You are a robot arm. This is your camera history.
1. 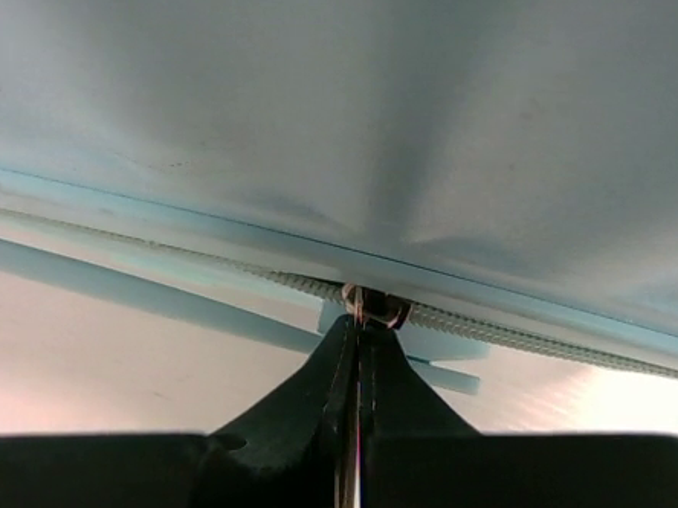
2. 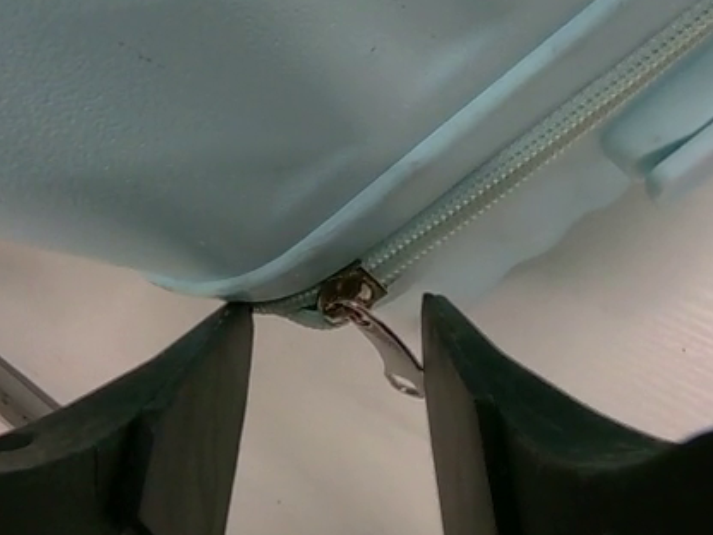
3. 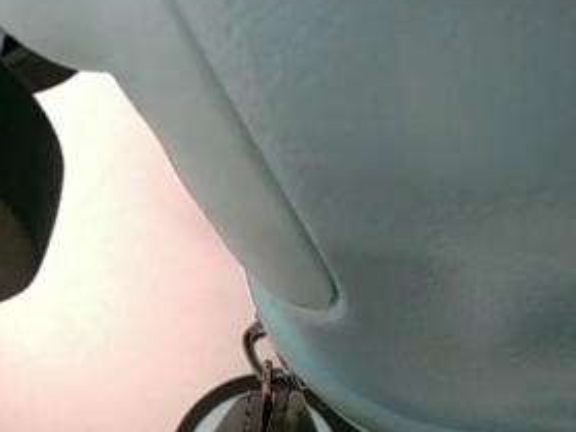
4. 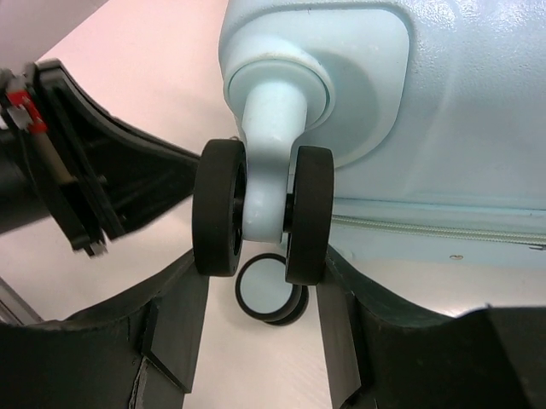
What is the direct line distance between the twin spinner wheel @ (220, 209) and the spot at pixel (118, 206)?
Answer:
12.3 centimeters
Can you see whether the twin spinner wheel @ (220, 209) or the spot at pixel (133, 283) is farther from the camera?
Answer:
the spot at pixel (133, 283)
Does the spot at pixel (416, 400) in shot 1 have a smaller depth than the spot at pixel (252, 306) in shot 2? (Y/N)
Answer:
Y
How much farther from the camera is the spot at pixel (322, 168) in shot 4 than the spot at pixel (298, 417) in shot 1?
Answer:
2.7 centimeters
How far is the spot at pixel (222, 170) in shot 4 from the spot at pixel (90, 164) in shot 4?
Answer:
11.3 centimeters
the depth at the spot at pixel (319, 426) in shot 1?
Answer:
8.1 centimeters
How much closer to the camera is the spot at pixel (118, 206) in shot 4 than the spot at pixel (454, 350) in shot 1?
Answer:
4.4 centimeters
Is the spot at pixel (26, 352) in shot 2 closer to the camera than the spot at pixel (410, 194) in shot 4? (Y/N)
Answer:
N
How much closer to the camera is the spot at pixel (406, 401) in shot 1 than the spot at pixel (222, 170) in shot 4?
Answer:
2.0 centimeters
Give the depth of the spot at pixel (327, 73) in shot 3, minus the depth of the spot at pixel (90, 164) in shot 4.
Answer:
-11.1 centimeters
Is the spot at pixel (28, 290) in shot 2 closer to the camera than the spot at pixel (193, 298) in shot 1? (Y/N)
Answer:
N
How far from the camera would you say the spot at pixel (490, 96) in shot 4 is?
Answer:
13.7 centimeters
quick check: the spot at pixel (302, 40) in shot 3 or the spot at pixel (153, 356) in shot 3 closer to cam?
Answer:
the spot at pixel (302, 40) in shot 3
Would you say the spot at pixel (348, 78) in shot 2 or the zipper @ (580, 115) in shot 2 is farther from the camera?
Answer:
the zipper @ (580, 115) in shot 2
